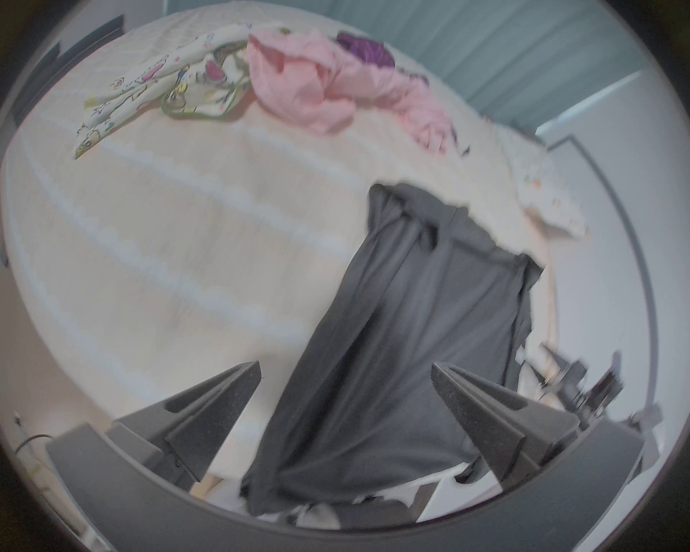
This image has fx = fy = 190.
Checking: how far is point column 477, row 346 from point column 212, row 169? Measure in millimetres. Return JSON. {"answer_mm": 358}
How much distance lies between point column 407, row 166 and point column 260, row 410, point to point? Measure in millimetres. Return JSON. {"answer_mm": 316}
Point column 407, row 166 vs point column 352, row 320: how much deeper into the scene is the first? Measure in millimetres. Return JSON. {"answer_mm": 85}
Distance of point column 341, row 360 from the lens? Measure in millimetres. Return JSON. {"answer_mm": 134}
I'd like to know the distance between point column 502, row 297 and point column 352, row 320. Measure in millimetres. Return JSON. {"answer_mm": 292}
